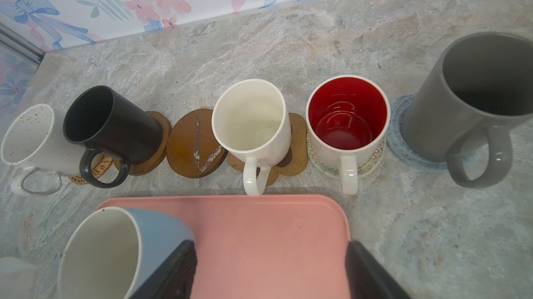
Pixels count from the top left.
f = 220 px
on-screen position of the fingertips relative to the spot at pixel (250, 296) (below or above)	above
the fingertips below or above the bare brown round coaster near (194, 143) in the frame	below
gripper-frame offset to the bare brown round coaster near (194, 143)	left: 13.1 cm, down: 9.2 cm, forward: 24.7 cm
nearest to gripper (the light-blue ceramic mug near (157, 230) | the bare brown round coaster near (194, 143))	the light-blue ceramic mug
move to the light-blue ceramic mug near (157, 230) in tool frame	left: 11.2 cm, down: 8.8 cm, forward: 8.4 cm
